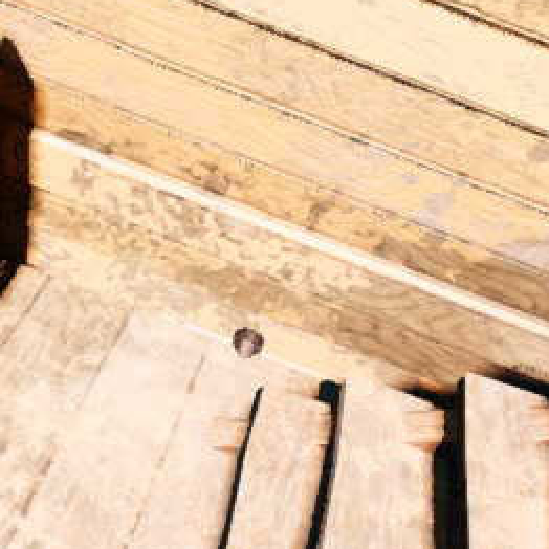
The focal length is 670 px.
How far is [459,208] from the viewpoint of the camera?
75.1 inches

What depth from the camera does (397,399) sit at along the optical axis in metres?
2.05

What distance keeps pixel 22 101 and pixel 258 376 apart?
1248 millimetres

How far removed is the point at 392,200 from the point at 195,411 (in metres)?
1.00

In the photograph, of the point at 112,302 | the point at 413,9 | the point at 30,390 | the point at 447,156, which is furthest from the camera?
the point at 112,302

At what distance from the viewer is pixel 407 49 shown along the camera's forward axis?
62.8 inches

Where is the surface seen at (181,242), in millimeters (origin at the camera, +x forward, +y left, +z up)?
(2286, 323, 119)

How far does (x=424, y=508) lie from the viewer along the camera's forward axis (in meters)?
1.86

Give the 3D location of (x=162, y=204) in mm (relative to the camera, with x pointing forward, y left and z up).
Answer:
(2149, 366, 234)

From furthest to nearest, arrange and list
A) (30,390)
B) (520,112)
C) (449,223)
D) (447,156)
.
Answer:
(30,390)
(449,223)
(447,156)
(520,112)

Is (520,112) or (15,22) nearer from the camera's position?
(520,112)

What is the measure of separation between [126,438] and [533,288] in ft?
4.46

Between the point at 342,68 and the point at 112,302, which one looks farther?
the point at 112,302

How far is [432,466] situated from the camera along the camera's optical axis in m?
1.95

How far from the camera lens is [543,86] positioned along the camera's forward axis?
1.59m

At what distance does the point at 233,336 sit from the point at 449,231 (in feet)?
3.13

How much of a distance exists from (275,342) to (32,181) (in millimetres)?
1049

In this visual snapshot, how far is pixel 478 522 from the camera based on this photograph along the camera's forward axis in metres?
1.62

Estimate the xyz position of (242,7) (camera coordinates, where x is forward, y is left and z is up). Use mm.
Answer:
(1602, 81, 661)

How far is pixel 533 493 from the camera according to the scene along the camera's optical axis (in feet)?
5.61

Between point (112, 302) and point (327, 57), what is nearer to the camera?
point (327, 57)

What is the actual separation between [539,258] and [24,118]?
161 cm

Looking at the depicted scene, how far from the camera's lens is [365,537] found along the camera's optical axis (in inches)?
69.4
